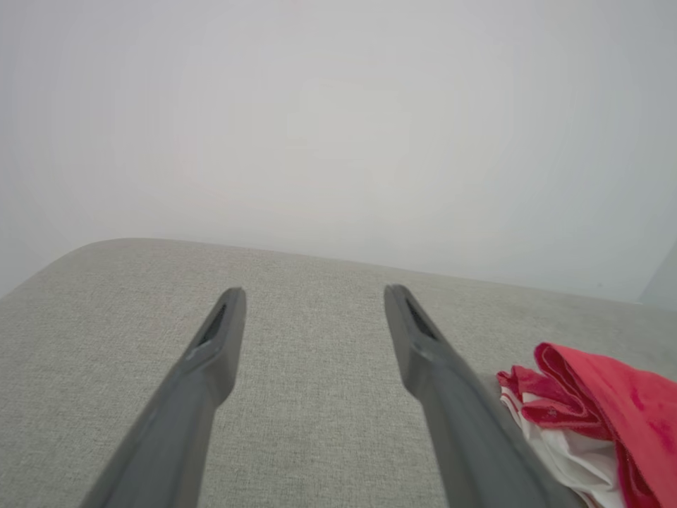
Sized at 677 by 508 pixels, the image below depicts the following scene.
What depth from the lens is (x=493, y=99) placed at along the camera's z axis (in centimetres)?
55.6

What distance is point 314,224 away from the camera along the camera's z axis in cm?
63.2

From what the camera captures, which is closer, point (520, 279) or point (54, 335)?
point (54, 335)

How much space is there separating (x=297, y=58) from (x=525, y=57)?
0.35m

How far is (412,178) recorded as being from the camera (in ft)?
2.00

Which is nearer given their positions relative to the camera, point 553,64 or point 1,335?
point 1,335

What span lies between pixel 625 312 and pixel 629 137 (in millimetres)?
323

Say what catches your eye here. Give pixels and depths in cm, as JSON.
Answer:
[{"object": "garment", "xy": [643, 424], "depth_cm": 21.0}]

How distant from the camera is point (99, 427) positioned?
21.4 centimetres

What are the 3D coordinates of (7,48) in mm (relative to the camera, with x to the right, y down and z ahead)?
(-501, -311, 462)

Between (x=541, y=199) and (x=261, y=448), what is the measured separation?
63.3cm

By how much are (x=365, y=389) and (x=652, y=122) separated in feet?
2.25

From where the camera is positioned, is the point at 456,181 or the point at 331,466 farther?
the point at 456,181

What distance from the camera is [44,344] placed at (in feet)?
0.89

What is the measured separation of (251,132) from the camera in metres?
0.55

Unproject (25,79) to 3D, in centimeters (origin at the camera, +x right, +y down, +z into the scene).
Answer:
(-48.7, -27.2, 48.5)

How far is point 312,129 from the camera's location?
0.56 m

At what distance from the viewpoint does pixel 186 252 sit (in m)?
0.44
